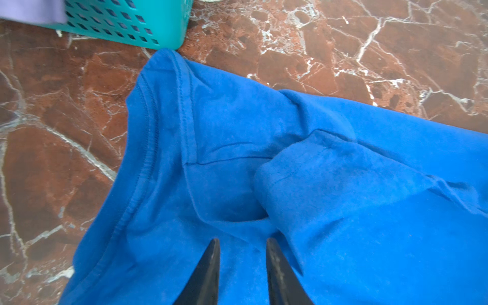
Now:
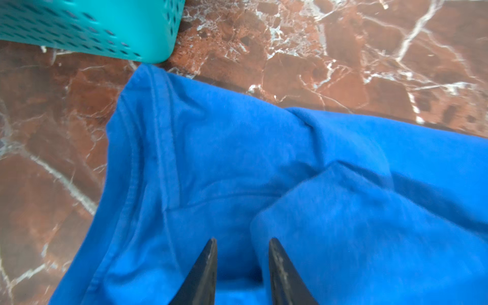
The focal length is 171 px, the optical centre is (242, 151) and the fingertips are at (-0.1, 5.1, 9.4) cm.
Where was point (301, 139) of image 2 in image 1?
[289, 114]
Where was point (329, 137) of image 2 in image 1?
[311, 110]
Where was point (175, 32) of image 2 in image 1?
[185, 28]
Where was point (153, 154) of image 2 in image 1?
[168, 126]
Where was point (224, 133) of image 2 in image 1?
[231, 106]
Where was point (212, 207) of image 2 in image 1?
[221, 166]
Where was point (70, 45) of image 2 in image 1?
[92, 30]
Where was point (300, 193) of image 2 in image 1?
[292, 150]
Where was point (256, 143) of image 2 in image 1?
[255, 116]
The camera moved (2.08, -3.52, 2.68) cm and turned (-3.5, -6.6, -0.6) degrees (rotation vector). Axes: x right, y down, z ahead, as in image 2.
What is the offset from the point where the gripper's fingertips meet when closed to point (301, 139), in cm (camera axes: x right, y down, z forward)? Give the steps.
Match in image 1: (289, 114)
Lens distortion: small
Without the rotation = (289, 114) rotated by (3.5, 6.6, 0.6) degrees = (312, 102)
Disparity in y = 102 - 139 = -37 px
Pixels from centre = 102 - 151 = -49 px
Depth = (focal length * move down - pixels from centre * move ahead) / disparity = (171 * (-3.52) - (-49) * 2.68) / (-37) = (-601.92 - (-131.32)) / (-37) = -470.6 / (-37) = 12.7 cm
Right of the camera = (x - centre x) * depth / focal length = (301 - 242) * 12.7 / 171 = 4.4 cm
Down from the camera = (y - centre y) * depth / focal length = (139 - 151) * 12.7 / 171 = -0.9 cm
From the fingertips = (right, down, depth) - fingertips = (4.4, -0.9, 12.7) - (-0.1, 5.1, 9.4) = (4.5, -6.0, 3.3) cm
Between the fingers? no
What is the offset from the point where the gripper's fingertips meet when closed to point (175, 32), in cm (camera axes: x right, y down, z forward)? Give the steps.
Match in image 1: (185, 28)
Lens distortion: small
Without the rotation = (185, 28) rotated by (3.5, 6.6, 0.6) degrees = (205, 15)
Disparity in x = 205 - 175 = 30 px
Pixels from centre = 205 - 242 = -37 px
Depth = (focal length * move right - pixels from centre * move ahead) / disparity = (171 * 2.08 - (-37) * 2.68) / 30 = (355.68 - (-99.16)) / 30 = 454.84 / 30 = 15.2 cm
Right of the camera ~ -6.0 cm
Down from the camera ~ -9.9 cm
From the fingertips = (right, down, depth) - fingertips = (-6.0, -9.9, 15.2) - (-0.1, 5.1, 9.4) = (-5.9, -15.0, 5.8) cm
Between the fingers? no
